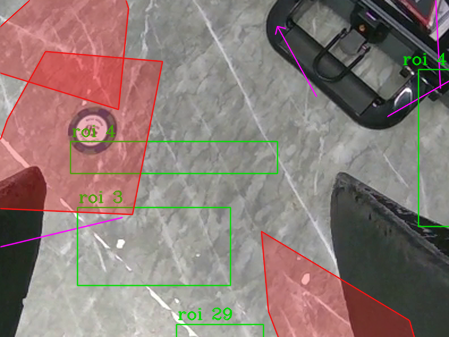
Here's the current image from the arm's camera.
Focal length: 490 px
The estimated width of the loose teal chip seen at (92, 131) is 4.2 cm.
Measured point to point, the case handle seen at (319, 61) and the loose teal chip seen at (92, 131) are 19.2 cm apart.
